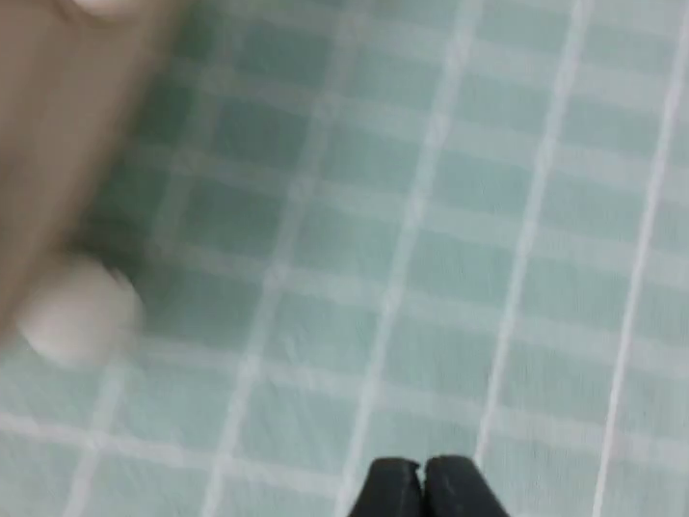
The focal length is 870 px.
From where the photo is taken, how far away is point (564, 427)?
333mm

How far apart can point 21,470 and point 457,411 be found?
0.537 ft

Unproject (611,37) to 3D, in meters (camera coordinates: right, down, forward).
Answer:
(0.116, -0.096, 0.380)

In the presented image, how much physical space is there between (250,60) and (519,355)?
0.166 m

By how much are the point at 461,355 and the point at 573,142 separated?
0.104m

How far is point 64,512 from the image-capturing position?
0.323 metres

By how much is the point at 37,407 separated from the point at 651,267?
0.247 metres

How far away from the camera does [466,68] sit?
0.374m

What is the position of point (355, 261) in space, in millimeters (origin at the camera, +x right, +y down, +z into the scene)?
(4, 1, 350)

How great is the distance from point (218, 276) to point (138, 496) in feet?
0.289

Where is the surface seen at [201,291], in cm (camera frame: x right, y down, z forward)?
(-5.6, 1.3, 34.6)

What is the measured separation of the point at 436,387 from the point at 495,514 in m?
0.243

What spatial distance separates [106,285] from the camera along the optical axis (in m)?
0.346

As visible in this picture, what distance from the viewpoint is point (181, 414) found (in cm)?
33.3

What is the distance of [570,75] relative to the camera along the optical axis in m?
0.374

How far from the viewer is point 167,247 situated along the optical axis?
35.0cm

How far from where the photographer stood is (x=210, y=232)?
1.156 ft

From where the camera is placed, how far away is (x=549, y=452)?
33.0cm
